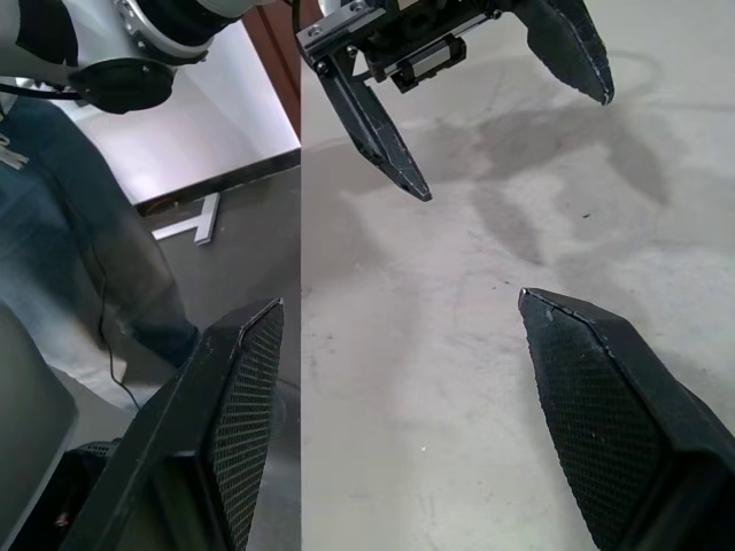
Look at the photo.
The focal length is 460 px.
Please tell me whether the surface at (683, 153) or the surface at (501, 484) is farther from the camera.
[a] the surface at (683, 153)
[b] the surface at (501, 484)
a
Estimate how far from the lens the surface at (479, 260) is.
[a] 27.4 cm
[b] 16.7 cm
a
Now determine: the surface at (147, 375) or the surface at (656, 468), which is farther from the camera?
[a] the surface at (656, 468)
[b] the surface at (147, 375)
b
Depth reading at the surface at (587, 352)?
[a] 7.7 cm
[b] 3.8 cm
a
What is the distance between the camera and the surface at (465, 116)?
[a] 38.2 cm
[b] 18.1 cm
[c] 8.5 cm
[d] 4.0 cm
a
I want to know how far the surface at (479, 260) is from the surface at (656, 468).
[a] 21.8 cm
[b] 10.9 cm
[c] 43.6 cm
a
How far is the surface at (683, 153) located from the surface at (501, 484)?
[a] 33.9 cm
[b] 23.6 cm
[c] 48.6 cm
b
